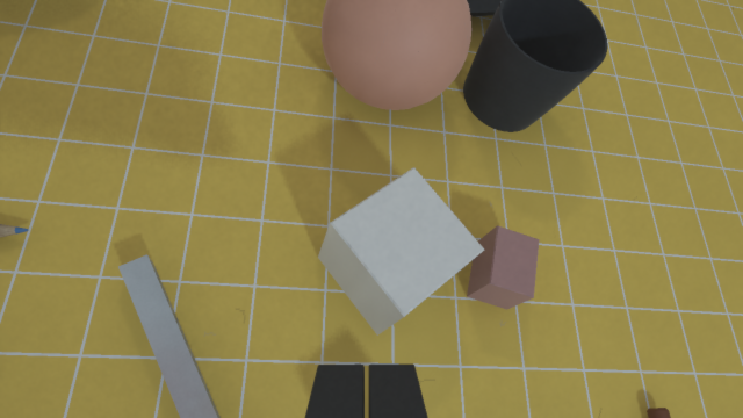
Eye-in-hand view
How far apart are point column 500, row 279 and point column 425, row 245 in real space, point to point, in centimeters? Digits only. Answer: 4.3
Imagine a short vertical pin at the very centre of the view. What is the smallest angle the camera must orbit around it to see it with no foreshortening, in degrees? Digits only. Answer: 63
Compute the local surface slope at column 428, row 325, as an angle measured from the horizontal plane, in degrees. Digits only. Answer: 0
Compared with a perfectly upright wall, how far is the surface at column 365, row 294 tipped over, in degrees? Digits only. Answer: 0
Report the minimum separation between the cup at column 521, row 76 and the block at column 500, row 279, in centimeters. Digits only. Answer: 6.9
